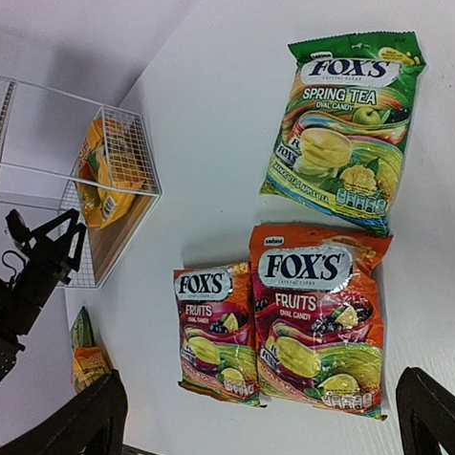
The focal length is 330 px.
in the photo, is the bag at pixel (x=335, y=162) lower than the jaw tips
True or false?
False.
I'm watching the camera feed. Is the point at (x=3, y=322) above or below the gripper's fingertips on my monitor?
Above.
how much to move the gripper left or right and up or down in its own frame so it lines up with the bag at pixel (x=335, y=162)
Right: 2.4 in / up: 0.8 in.
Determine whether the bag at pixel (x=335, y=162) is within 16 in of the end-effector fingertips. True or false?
True.
